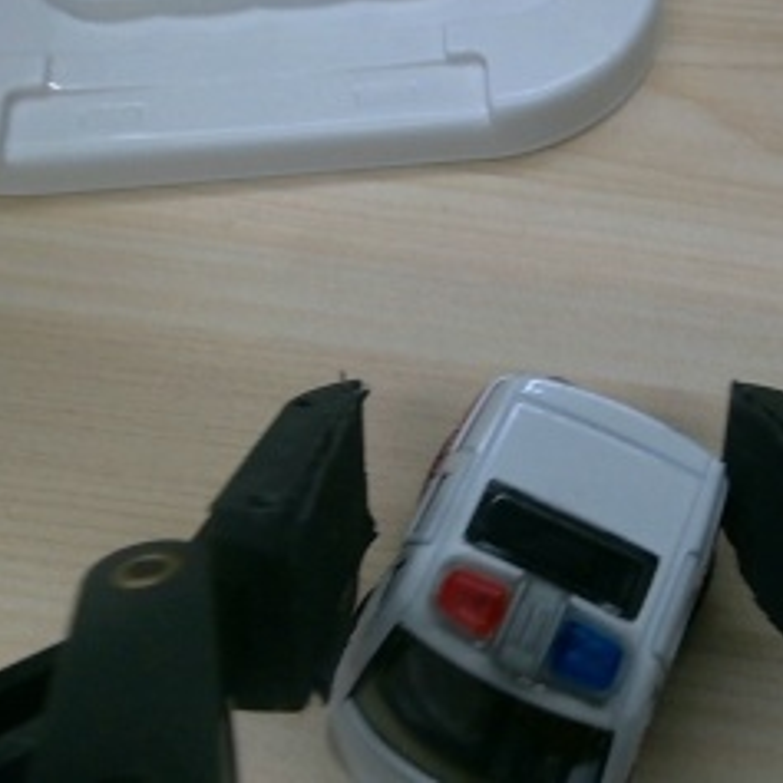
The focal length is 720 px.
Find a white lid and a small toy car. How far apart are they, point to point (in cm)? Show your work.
White lid: at (41, 90), depth ≈ 14.1 cm
Small toy car: at (526, 609), depth ≈ 7.5 cm
Gap in the image plane ≈ 12.3 cm
Depth gap = 14.1 − 7.5 = 6.6 cm
Total distance = √(gap in the image plane² + depth gap²) = √(12.3² + 6.6²) = 14.0 cm
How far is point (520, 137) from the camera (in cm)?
14.0
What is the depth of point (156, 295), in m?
0.137
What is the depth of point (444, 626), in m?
0.076
